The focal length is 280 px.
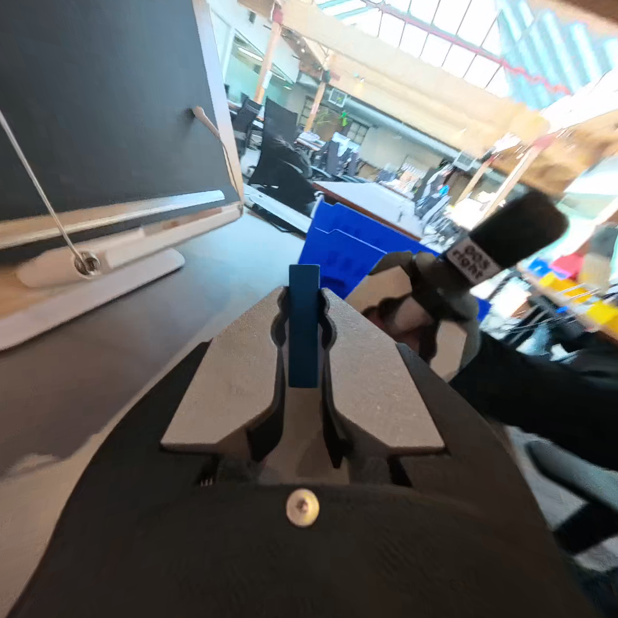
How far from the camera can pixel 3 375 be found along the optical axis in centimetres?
16.2

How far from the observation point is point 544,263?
2.89m

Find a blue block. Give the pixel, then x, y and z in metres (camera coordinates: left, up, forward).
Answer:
[304,325], at (0.003, -0.008, 0.130)

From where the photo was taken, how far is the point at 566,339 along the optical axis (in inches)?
78.96

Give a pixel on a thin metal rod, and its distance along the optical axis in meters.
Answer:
[29,172], 0.108 meters

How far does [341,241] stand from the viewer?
0.37 m

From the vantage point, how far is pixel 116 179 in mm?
168

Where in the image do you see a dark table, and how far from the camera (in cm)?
(136, 342), 21.9 cm

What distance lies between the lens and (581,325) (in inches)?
70.05

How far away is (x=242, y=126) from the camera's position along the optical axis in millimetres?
3460

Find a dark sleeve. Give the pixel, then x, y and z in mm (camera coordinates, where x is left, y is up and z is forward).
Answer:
[552,378], at (-286, -83, 327)

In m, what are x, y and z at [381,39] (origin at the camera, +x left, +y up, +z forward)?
(-1.293, 4.868, 5.145)

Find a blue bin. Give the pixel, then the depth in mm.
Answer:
(346, 250), 373 mm

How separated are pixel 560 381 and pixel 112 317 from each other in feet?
1.57

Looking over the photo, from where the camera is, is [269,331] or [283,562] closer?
[283,562]

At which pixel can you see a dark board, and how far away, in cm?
(93,104), 15.7 cm

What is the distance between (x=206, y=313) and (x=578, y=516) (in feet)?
2.22

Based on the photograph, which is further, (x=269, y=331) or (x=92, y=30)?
(x=92, y=30)

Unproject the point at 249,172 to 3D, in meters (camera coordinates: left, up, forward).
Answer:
(0.859, 1.936, 3.968)

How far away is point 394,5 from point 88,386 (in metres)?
7.28

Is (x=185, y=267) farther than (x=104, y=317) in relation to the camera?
Yes

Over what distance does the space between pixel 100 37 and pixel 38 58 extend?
0.05 meters

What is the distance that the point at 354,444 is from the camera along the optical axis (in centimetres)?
6.9
